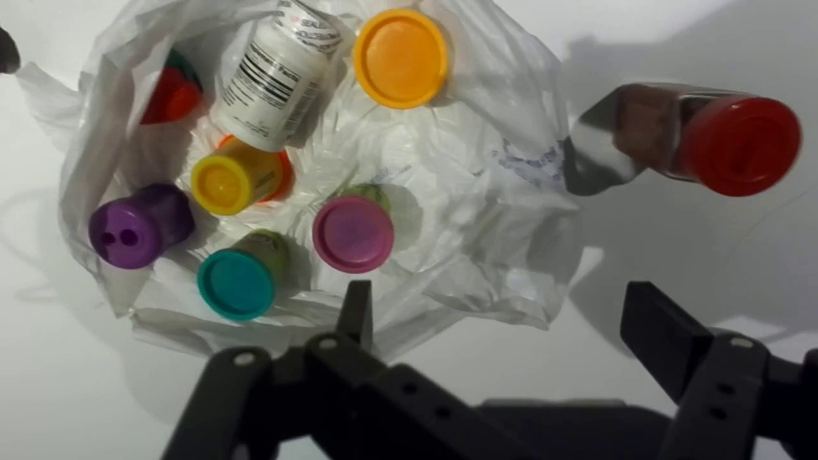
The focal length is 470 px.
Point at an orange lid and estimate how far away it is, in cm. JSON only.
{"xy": [401, 58], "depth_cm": 25.2}
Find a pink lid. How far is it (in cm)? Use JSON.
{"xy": [353, 235], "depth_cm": 29.3}
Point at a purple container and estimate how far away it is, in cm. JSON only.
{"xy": [138, 226], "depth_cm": 29.0}
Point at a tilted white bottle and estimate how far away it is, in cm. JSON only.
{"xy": [275, 84], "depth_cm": 26.6}
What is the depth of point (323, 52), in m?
0.272
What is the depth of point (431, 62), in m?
0.251
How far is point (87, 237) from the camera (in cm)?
28.6
